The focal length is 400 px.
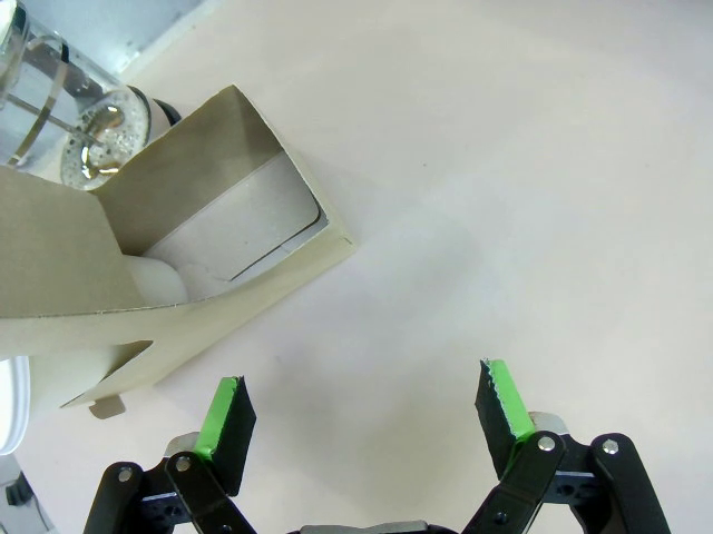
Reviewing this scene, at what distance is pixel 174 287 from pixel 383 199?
144 millimetres

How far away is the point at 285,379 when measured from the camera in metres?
0.25

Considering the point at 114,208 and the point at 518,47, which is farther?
the point at 518,47

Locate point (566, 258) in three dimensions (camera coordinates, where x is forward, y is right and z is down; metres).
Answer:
(0.226, 0.129, -0.009)

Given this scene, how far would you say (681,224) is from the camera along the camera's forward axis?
213mm

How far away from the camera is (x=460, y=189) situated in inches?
9.41

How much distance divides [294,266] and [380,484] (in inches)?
5.90

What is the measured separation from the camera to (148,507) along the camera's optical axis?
84 mm

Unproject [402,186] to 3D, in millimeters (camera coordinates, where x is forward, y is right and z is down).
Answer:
(244, 28, -53)

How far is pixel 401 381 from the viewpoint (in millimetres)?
236

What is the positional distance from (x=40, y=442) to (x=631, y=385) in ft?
1.62

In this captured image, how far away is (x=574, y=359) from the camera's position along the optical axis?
0.22 metres

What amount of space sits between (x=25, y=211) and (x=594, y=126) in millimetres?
314

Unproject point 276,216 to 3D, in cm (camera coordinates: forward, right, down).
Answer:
(25.5, -5.1, -3.6)

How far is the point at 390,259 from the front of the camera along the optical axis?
0.24 metres

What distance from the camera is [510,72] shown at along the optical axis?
0.24 metres

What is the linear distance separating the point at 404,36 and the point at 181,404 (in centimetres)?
30.5

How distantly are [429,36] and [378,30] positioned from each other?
37 mm

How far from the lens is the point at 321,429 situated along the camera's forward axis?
24.1 centimetres

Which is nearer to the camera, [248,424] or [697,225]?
[248,424]

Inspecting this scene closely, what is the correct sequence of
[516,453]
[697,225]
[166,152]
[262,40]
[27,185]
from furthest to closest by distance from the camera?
[262,40], [697,225], [166,152], [27,185], [516,453]

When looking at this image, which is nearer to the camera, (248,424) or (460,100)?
(248,424)

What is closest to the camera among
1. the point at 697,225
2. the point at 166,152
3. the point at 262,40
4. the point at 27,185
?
the point at 27,185
